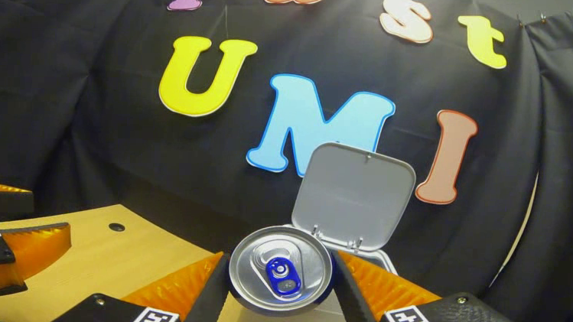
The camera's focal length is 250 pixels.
Question: camera distance: pixel (384,271) less than pixel (340,33)? Reply YES or NO.
Answer: YES.

Question: camera distance: pixel (281,291) less than pixel (432,27)? Reply YES or NO.
Answer: YES.

Question: Would you say pixel (461,110) lies more than 20 cm from where the camera is? Reply YES or NO.
Answer: YES.

Question: Estimate the real-world distance between pixel (461,110) and pixel (384,271). Roughly is fine.
Answer: Roughly 65 cm.

Question: camera to pixel (464,140) distance pls
Roughly is fine.
Answer: Roughly 54 cm.

